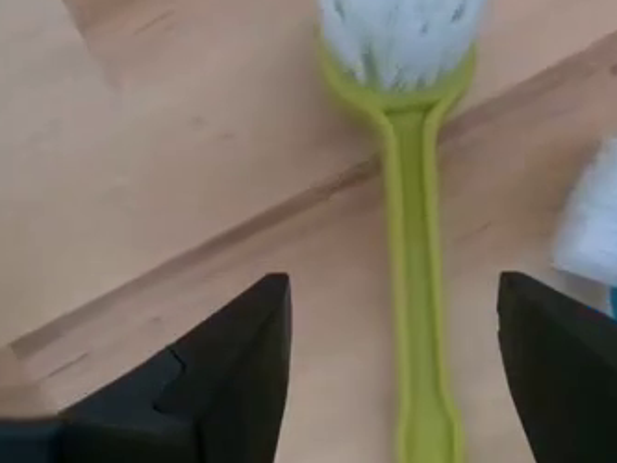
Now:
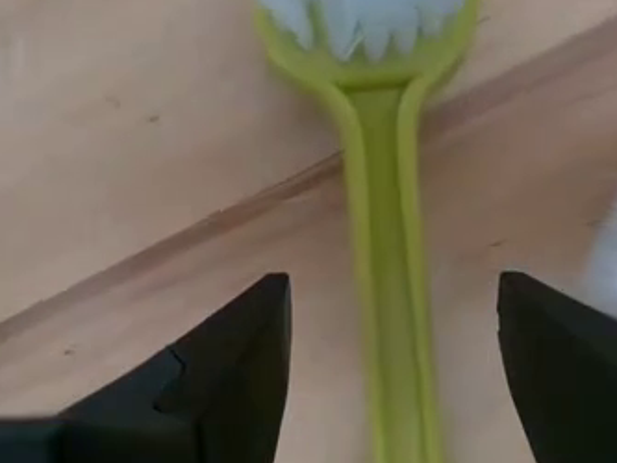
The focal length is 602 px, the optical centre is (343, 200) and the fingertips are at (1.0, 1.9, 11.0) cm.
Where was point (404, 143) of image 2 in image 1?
[428, 152]
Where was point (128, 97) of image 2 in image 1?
[212, 118]
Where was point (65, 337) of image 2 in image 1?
[149, 311]
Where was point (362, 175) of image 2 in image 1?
[397, 176]
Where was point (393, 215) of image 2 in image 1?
[418, 203]
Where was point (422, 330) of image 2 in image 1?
[438, 302]
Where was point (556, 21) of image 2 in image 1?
[529, 61]
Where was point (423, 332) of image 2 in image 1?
[438, 303]
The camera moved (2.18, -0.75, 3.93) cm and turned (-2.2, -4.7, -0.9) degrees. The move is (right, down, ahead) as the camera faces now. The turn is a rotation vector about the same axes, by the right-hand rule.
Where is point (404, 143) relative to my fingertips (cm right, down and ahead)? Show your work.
Same point in image 1: (428, 152)
Lens distortion: small
With the camera's turn undone = (428, 152) rotated by (2.2, 4.7, 0.9) degrees = (480, 129)
Disparity in x = 480 − 404 = 76 px
Pixels from centre = 480 − 343 = 137 px
Depth = (focal length × move right − pixels from centre × move ahead) ÷ disparity = (602 × 2.18 − 137 × 3.93) ÷ 76 = (1312.36 − 538.41) ÷ 76 = 773.95 ÷ 76 = 10.2 cm
Right of the camera = (x − centre x) × depth ÷ focal length = (404 − 343) × 10.2 ÷ 602 = 1.0 cm
Down from the camera = (y − centre y) × depth ÷ focal length = (143 − 200) × 10.2 ÷ 602 = -1.0 cm
Offset = (right, down, depth) − fingertips = (1.0, -1.0, 10.2) − (1.0, 1.9, 11.0) = (0.0, -2.9, -0.8) cm
Would the fingertips close on that exact spot? no
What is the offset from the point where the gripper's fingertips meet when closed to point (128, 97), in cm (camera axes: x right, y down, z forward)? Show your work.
Same point in image 1: (212, 118)
Lens distortion: small
With the camera's turn undone = (212, 118) rotated by (2.2, 4.7, 0.9) degrees = (264, 94)
Disparity in x = 264 − 128 = 136 px
Pixels from centre = 264 − 343 = -79 px
Depth = (focal length × move right − pixels from centre × move ahead) ÷ disparity = (602 × 2.18 − (-79) × 3.93) ÷ 136 = (1312.36 − (-310.47)) ÷ 136 = 1622.83 ÷ 136 = 11.9 cm
Right of the camera = (x − centre x) × depth ÷ focal length = (128 − 343) × 11.9 ÷ 602 = -4.2 cm
Down from the camera = (y − centre y) × depth ÷ focal length = (97 − 200) × 11.9 ÷ 602 = -2.0 cm
Offset = (right, down, depth) − fingertips = (-4.2, -2.0, 11.9) − (1.0, 1.9, 11.0) = (-5.2, -3.9, 0.9) cm
Would the fingertips close on that exact spot? no
